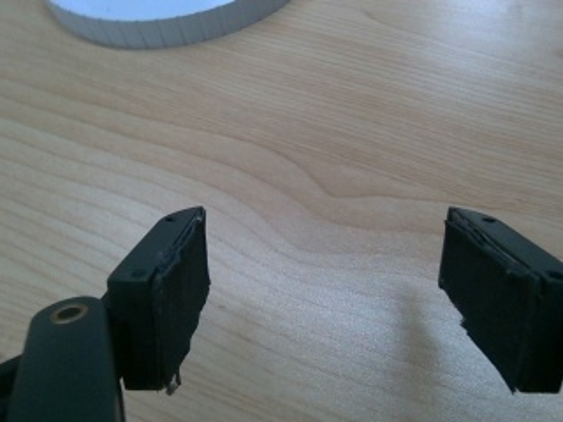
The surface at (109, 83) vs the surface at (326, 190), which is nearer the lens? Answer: surface at (326, 190)
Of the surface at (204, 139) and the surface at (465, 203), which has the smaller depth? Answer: surface at (465, 203)
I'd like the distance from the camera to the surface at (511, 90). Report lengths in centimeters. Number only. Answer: 16.2
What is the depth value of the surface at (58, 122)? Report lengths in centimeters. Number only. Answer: 17.8
